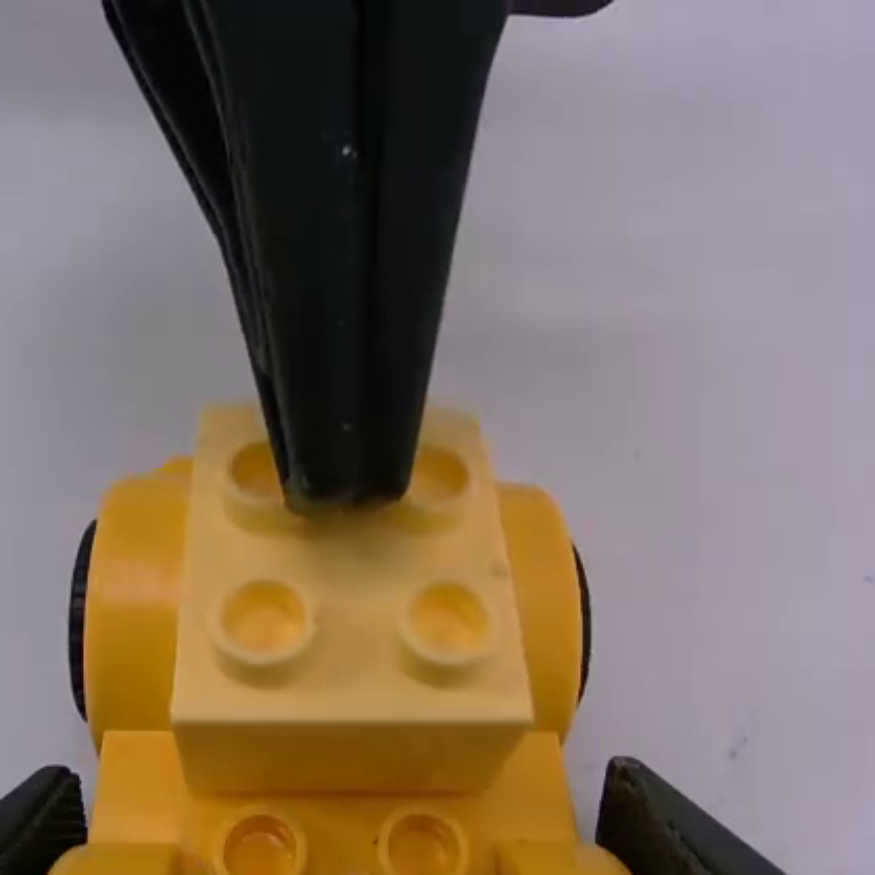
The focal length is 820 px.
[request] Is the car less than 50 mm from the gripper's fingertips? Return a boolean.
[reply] true
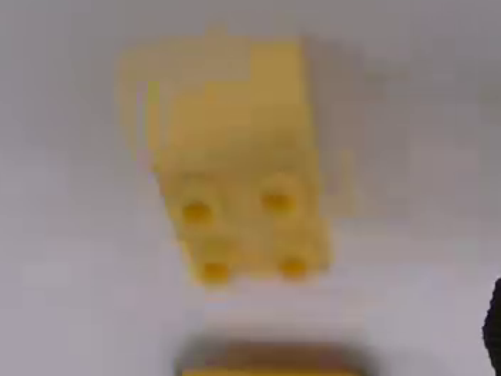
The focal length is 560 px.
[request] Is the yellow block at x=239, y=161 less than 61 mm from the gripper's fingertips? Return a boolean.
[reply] true
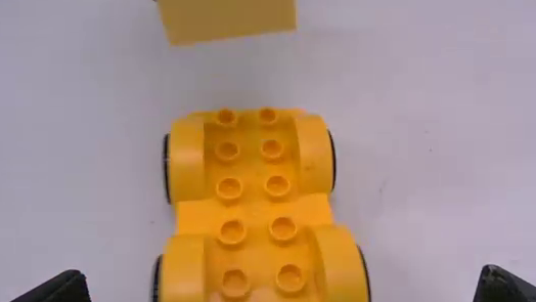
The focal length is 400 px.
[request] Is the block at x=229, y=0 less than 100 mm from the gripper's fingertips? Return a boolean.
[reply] true
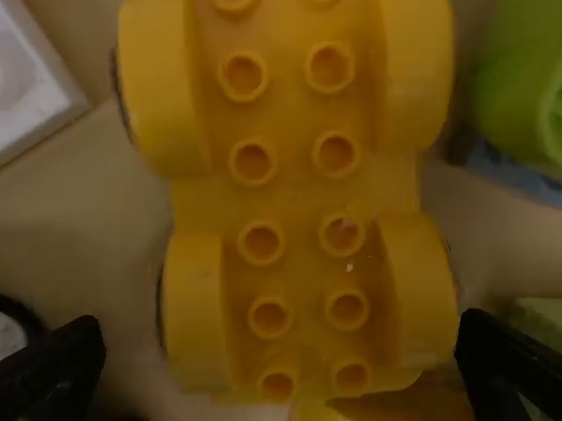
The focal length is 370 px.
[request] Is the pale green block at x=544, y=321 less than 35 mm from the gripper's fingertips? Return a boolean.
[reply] false
